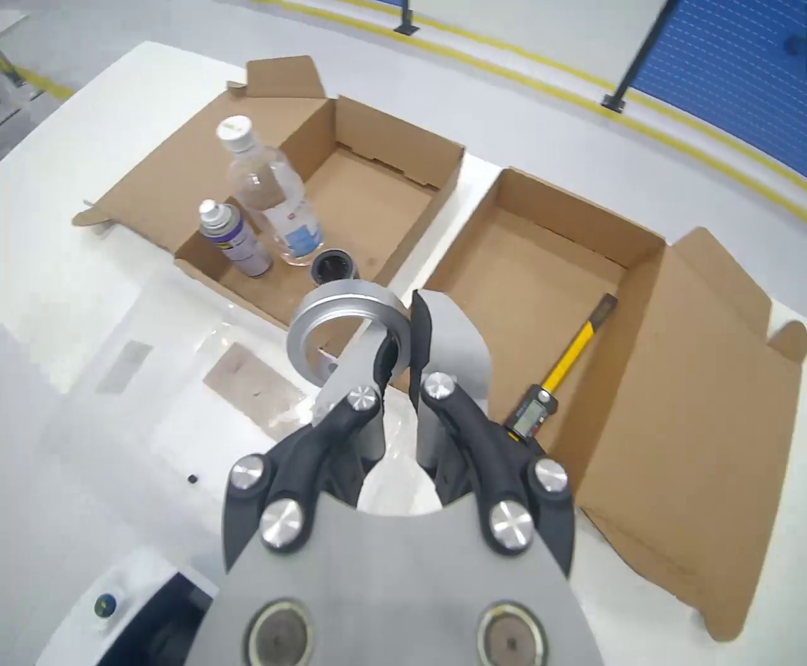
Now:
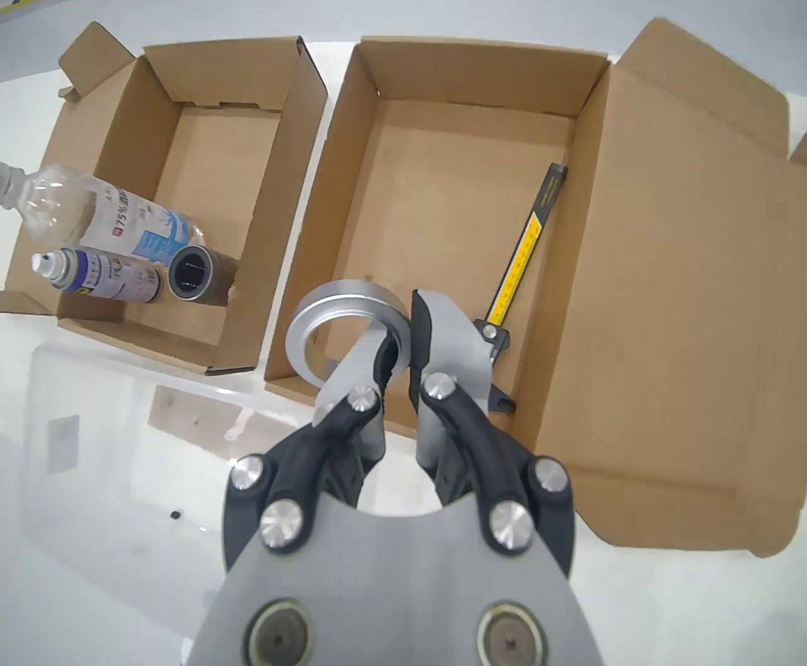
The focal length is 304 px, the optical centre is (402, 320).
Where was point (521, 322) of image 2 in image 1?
[566, 396]
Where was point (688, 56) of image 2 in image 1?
[715, 256]
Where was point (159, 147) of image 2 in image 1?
[310, 166]
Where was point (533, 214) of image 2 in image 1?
[588, 322]
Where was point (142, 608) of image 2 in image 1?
[164, 557]
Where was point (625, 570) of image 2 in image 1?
[608, 635]
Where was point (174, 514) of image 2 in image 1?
[191, 478]
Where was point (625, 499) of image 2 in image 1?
[636, 550]
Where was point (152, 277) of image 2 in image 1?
[268, 259]
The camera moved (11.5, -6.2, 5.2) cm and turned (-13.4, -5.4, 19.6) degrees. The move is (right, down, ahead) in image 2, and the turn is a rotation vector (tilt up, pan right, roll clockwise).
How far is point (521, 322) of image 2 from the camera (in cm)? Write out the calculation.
Same point in image 1: (566, 396)
Lens distortion: small
Corrected for the turn = (566, 396) rotated by (13.4, 5.4, -19.6) degrees = (608, 260)
Disparity in x = 608 - 521 = 87 px
Pixels from centre = 608 - 402 = 206 px
Depth = (focal length * move right - pixels from centre * move ahead) / disparity = (304 * 11.5 - 206 * 5.2) / 87 = (3496 - 1071.2) / 87 = 2424.8 / 87 = 27.9 cm
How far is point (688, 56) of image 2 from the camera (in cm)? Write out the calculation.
Same point in image 1: (715, 256)
Lens distortion: too large to triangulate
Estimated depth ≈ 21.2 cm
